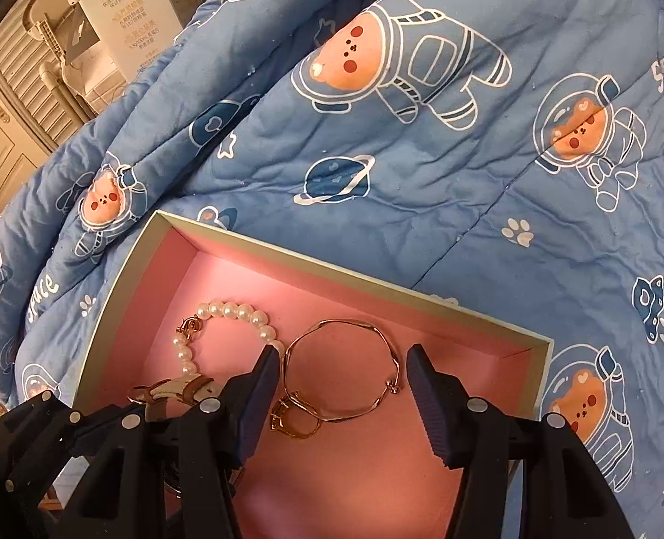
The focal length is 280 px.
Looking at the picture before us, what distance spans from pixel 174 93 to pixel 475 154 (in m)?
0.187

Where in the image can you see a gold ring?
(296,423)

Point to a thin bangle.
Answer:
[342, 371]

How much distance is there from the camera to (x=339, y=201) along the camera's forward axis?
0.568ft

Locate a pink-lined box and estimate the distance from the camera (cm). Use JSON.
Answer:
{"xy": [126, 265], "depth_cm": 12.3}

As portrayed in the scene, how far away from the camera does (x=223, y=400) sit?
0.258 feet

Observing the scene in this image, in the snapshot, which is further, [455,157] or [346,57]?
[455,157]

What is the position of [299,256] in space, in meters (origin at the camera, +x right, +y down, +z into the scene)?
(-0.012, -0.005, 0.106)

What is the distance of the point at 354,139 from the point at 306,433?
0.162 m

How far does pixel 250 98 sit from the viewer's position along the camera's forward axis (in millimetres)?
157

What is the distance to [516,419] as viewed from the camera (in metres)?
0.067

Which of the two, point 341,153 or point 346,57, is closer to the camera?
point 346,57

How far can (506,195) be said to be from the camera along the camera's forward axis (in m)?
0.148

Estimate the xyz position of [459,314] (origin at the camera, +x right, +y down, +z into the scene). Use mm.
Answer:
(45, 16, 92)

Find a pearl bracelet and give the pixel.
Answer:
(232, 311)

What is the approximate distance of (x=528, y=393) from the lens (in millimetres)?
79

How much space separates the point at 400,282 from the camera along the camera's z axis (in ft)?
0.491

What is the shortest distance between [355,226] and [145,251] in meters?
0.122

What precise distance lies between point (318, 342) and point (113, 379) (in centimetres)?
13.0

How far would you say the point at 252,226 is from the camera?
0.177 meters

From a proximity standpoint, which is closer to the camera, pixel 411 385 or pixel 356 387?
pixel 411 385
